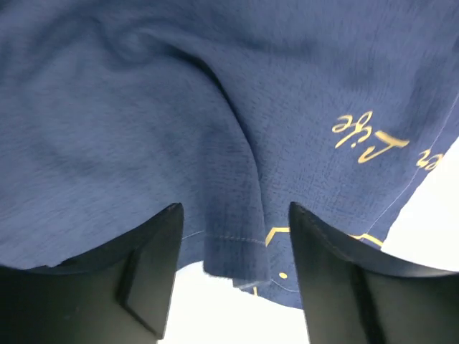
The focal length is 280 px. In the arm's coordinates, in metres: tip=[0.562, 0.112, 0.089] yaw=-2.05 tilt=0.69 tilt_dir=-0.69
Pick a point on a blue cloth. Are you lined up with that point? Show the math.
Blue cloth: pixel (234, 109)
Going straight down, the gripper lands at: (228, 195)
Gap right in the picture: about 0.009 m
Gap up in the picture: about 0.053 m
Picture right, in the arm's axes = (cos(yaw), sin(yaw)) = (cos(-2.05), sin(-2.05)) = (-0.461, -0.887)
Picture up, in the arm's axes = (-sin(yaw), cos(yaw)) = (0.887, -0.461)
Move = gap right * picture right + gap up * picture up = 0.009 * (-0.461, -0.887) + 0.053 * (0.887, -0.461) = (0.043, -0.032) m
New position = tip + move = (0.562, 0.112) + (0.043, -0.032) = (0.605, 0.080) m
Distance to move = sqrt(0.043^2 + (-0.032)^2) = 0.054 m
Lined up (within 0.02 m)? 0.054 >= 0.02, so no
